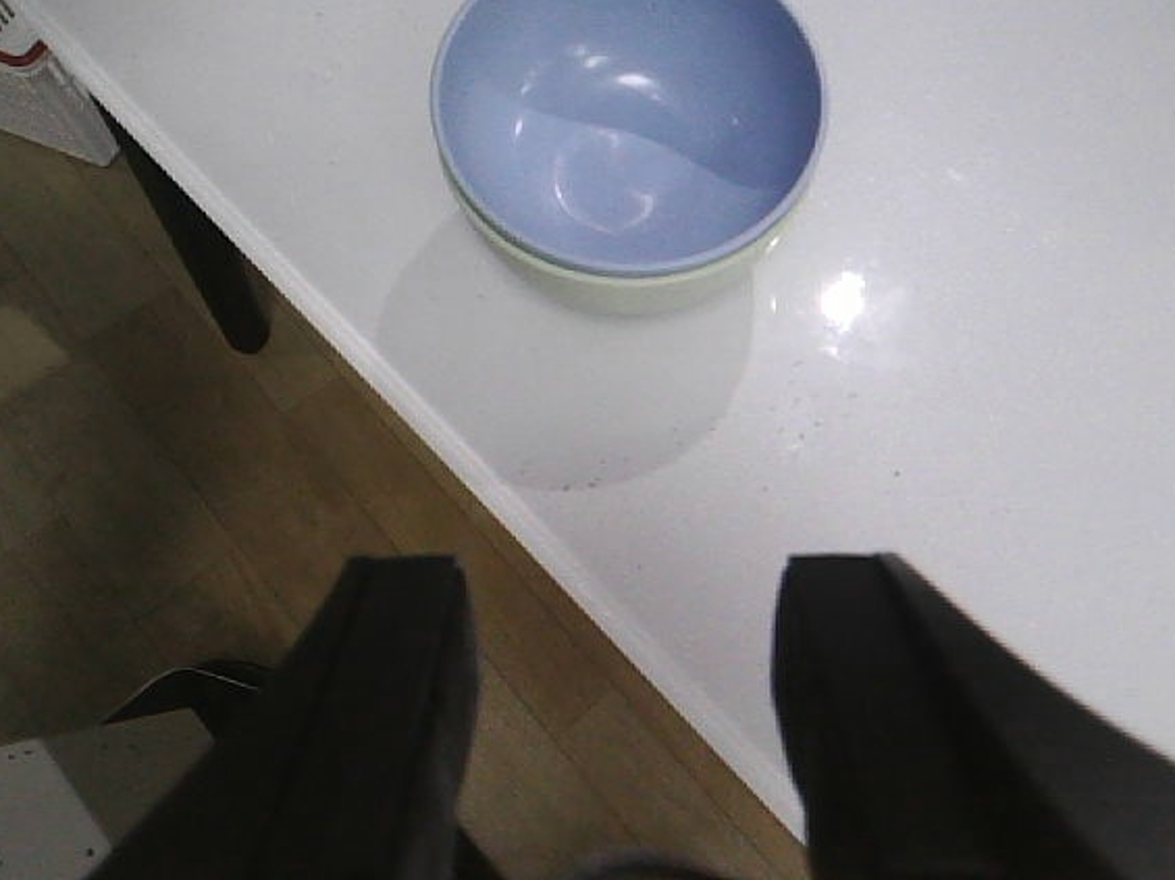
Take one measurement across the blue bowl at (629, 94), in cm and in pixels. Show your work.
True size ≈ 13.4 cm
Edges: (431, 105), (822, 105)
Apparent size = 822 - 431 = 391 px
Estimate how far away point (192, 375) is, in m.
1.209
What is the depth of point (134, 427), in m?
1.178
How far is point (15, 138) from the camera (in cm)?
136.8
